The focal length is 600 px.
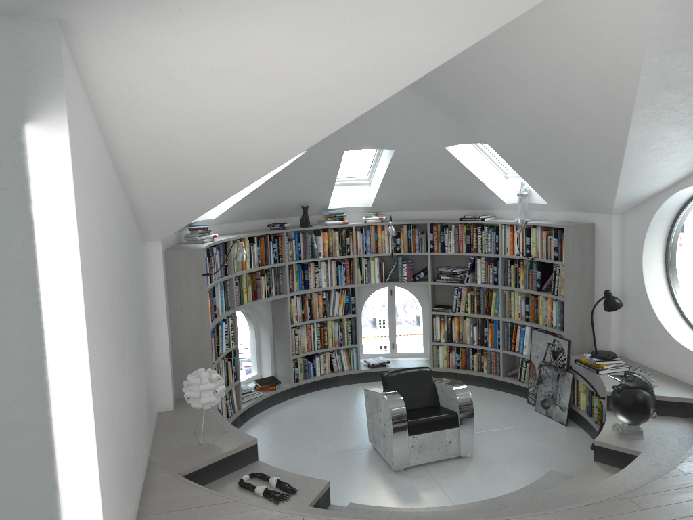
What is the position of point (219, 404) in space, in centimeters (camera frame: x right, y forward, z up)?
(-128, 604, -164)

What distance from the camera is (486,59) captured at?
4238 millimetres

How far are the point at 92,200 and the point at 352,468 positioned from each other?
3.70m

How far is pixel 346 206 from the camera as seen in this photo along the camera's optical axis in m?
7.66

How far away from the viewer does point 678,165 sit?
4891 mm

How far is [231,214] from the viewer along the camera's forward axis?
660 centimetres

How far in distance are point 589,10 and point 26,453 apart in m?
3.35

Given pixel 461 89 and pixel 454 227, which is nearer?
pixel 461 89

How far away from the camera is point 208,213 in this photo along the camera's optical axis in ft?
20.6

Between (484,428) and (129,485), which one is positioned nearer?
(129,485)

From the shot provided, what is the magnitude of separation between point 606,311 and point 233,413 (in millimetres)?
3962

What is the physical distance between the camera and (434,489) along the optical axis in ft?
16.6

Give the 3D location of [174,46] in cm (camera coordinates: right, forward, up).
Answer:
(-75, 262, 85)

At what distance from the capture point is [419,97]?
5.76 meters

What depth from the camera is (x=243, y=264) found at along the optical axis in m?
6.63

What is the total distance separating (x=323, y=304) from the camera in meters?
7.49

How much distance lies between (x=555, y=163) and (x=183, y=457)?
158 inches

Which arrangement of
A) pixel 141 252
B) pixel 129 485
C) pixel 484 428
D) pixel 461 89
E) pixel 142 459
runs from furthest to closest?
pixel 484 428 → pixel 461 89 → pixel 141 252 → pixel 142 459 → pixel 129 485

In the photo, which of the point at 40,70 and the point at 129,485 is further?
the point at 129,485

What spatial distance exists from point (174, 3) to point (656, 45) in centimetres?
241

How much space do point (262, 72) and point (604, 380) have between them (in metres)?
4.35

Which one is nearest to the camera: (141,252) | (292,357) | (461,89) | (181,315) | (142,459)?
(142,459)

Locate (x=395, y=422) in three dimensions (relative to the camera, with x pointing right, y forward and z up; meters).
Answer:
(0.43, 5.30, -1.60)
